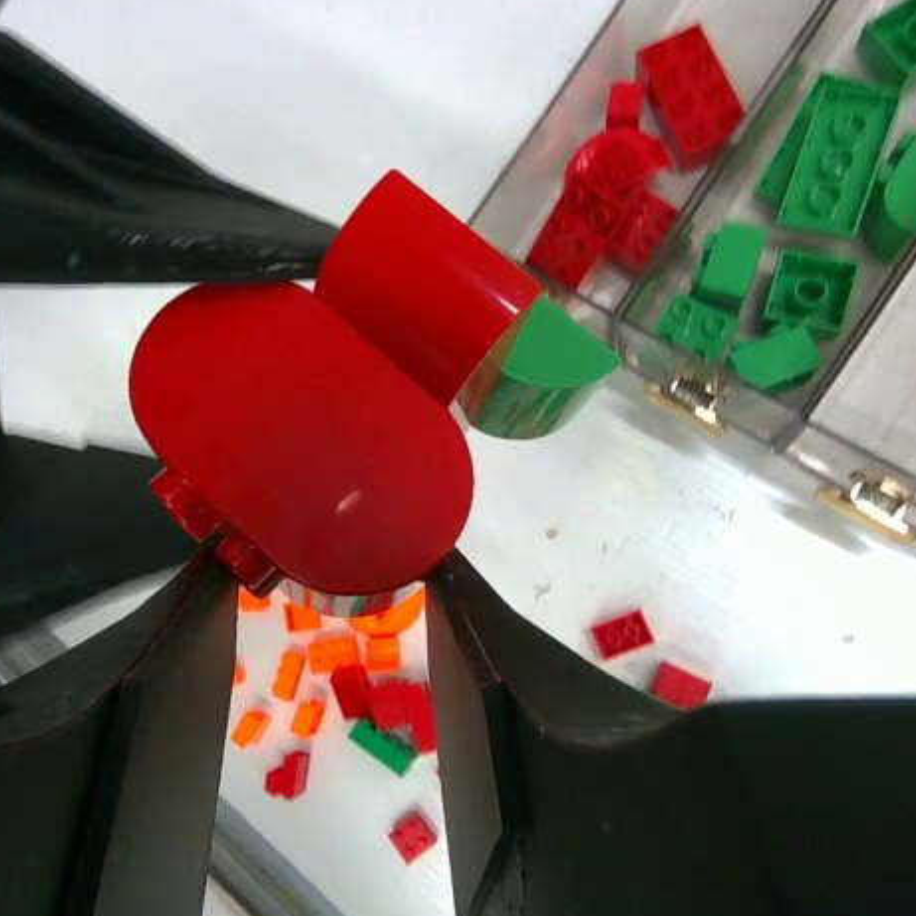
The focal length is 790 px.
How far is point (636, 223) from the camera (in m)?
0.361
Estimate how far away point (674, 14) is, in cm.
40.0
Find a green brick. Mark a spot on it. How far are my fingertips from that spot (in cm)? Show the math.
Where the fingertips would meet: pixel (334, 560), depth: about 14.9 cm
Green brick: pixel (809, 295), depth: about 34.0 cm
Forward = object depth - fingertip depth = 34.0 - 14.9 = 19.1 cm
Right of the fingertips: about 20.1 cm
Down from the fingertips: about -9.1 cm
Total distance = sqrt(forward^2 + right^2 + down^2) = sqrt(19.1^2 + 20.1^2 + (-9.1)^2) = 29.2 cm
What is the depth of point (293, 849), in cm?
38.5
